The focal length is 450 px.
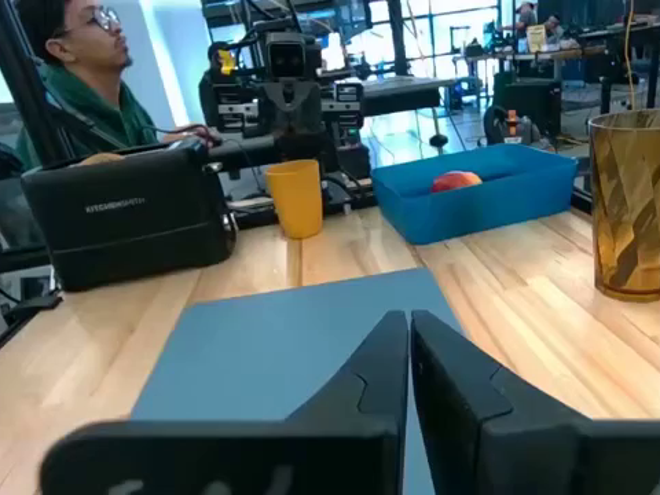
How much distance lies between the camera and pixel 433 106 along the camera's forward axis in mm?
1206

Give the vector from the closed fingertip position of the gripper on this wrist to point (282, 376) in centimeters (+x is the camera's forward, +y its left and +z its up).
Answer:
(26.7, 5.9, -8.7)

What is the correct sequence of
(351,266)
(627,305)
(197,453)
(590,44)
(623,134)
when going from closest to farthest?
(197,453) < (623,134) < (627,305) < (351,266) < (590,44)

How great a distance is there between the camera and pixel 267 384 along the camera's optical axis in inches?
14.53

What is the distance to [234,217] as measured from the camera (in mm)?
739

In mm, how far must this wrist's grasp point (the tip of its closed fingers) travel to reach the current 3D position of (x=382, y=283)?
386

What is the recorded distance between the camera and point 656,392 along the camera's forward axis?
282 millimetres

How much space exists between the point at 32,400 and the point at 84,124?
42.3 centimetres

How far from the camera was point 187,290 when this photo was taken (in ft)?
1.874

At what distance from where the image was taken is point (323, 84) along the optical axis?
1.979 ft

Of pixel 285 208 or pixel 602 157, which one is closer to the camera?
pixel 602 157

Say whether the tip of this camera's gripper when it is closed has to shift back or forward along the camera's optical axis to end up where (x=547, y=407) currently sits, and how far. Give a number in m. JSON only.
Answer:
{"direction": "back", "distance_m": 0.049}

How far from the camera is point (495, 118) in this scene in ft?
9.013

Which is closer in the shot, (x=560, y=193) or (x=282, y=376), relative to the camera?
(x=282, y=376)

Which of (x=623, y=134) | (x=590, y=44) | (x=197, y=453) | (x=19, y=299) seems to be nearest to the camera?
(x=197, y=453)

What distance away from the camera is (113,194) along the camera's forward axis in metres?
0.579

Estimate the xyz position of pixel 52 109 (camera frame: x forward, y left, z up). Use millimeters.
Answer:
(658, 385, 193)

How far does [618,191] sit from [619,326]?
11.2cm

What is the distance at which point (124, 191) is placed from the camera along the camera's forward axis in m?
0.579

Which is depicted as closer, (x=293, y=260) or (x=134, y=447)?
(x=134, y=447)

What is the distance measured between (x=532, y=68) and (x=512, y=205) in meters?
4.372

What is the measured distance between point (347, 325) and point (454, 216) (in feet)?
0.744

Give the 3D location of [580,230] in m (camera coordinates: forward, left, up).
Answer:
(0.530, -0.313, 0.021)

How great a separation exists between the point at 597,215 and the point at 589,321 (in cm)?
9.4

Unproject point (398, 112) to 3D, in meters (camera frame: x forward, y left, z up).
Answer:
(1.199, -0.186, 0.366)

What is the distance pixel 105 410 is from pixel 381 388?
0.386m

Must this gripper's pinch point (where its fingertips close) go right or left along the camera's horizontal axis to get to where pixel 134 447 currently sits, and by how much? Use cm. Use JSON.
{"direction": "left", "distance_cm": 3.5}
